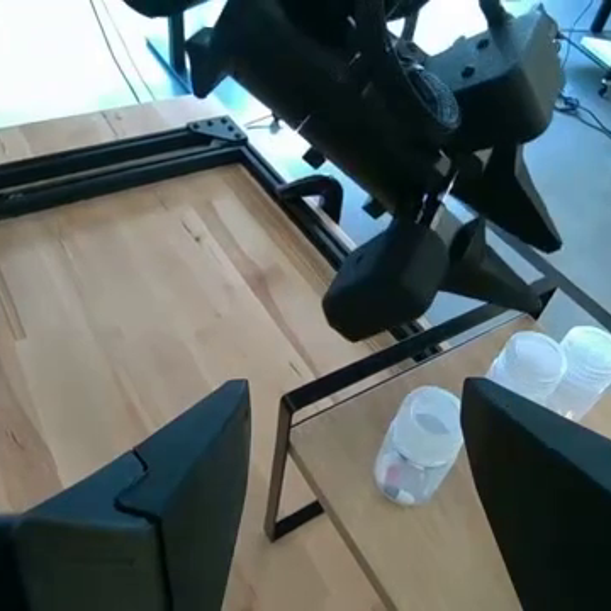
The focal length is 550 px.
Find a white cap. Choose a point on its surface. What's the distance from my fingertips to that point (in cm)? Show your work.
Where the fingertips would meet: at (366, 399), depth ≈ 10.9 cm
White cap: at (428, 440), depth ≈ 24.1 cm
Ahead = object depth - fingertip depth = 24.1 - 10.9 = 13.2 cm
Right of the fingertips ≈ 4.0 cm
Down from the fingertips ≈ 4.1 cm
Total distance = √(ahead² + right² + down²) = √(13.2² + 4.0² + 4.1²) = 14.4 cm
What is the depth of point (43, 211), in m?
0.610
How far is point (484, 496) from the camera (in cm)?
9.6
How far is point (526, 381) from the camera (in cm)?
27.0
